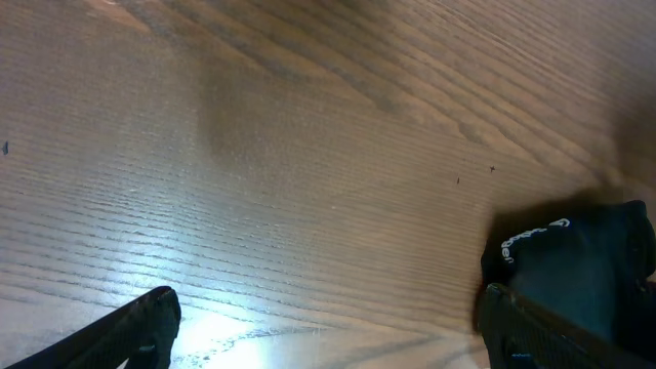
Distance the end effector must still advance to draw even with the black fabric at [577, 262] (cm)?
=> 16.0
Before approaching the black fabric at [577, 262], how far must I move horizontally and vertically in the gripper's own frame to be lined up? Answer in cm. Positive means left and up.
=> [-21.7, -11.6]
